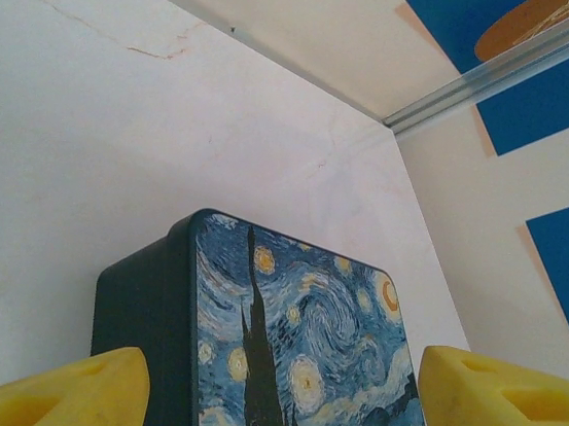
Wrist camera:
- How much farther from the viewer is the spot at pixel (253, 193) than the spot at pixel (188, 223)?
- I'd say 6.5 inches.
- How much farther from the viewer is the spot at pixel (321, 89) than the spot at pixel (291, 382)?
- I'd say 13.5 inches.
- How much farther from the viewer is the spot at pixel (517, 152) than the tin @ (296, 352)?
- I'd say 18.3 inches.
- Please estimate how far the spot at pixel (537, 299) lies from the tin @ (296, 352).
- 22.7 inches
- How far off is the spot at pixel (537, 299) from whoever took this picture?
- About 23.8 inches.
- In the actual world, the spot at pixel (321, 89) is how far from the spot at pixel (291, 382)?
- The distance is about 16.2 inches.
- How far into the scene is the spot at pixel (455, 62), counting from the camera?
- It's about 24.0 inches away.
